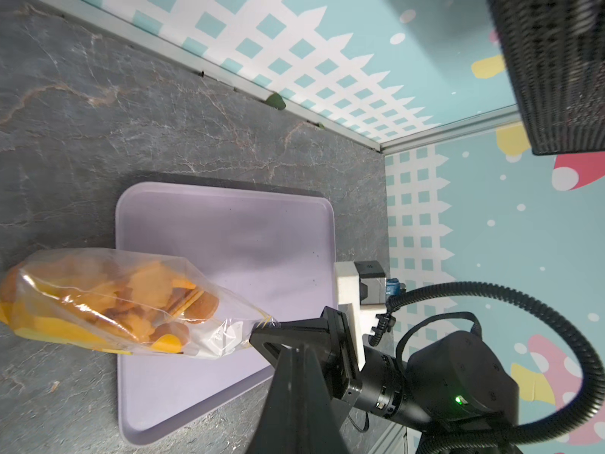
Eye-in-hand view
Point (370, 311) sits 24 centimetres from the camera.
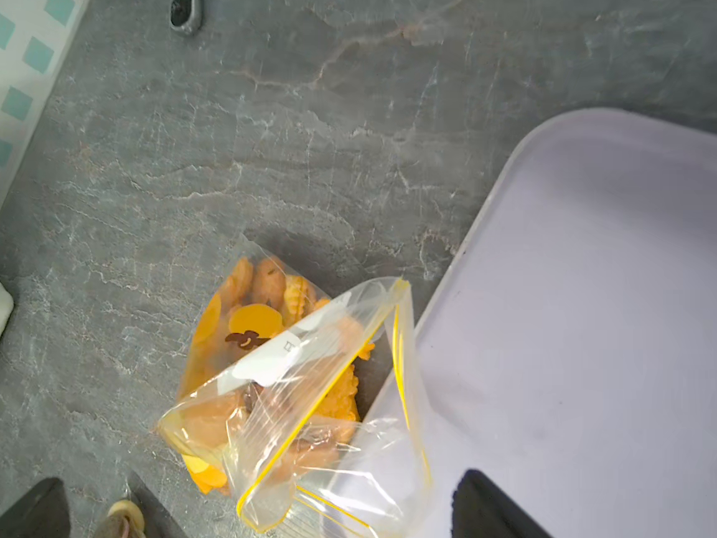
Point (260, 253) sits 29 centimetres from the camera.
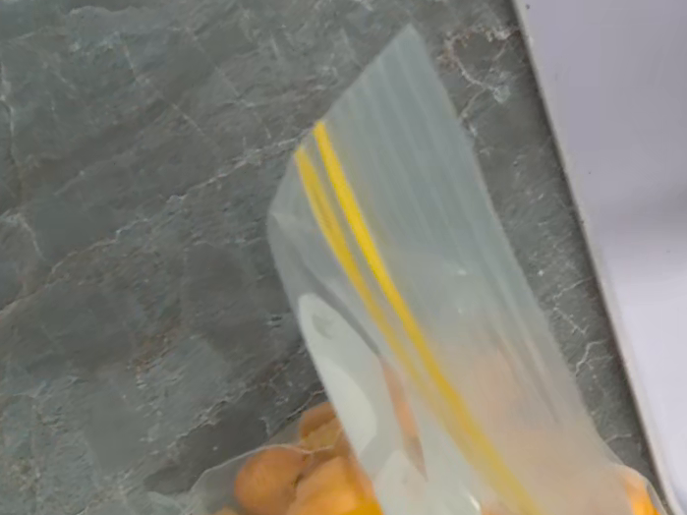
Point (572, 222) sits 21 centimetres from the camera.
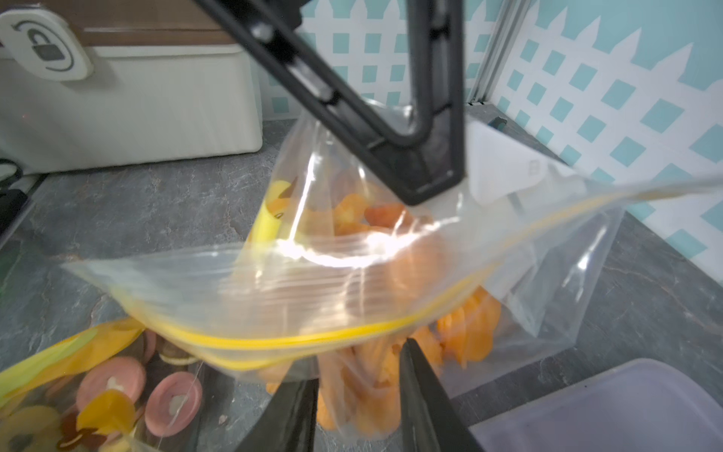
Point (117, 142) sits 30 centimetres from the camera.
